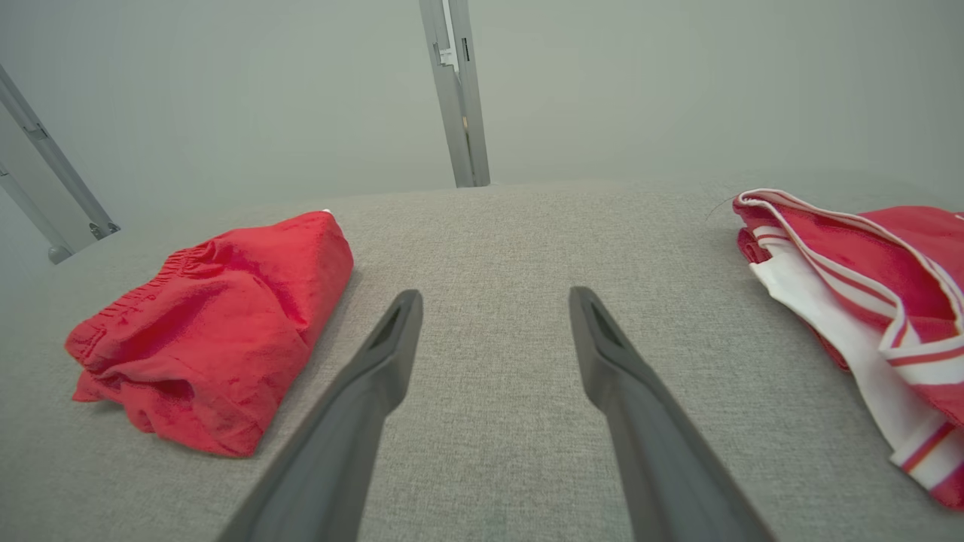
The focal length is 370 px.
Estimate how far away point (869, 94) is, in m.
0.567
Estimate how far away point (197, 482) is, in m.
0.187
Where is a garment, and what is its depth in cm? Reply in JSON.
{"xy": [219, 324], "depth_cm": 20.9}
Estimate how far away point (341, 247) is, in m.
0.282
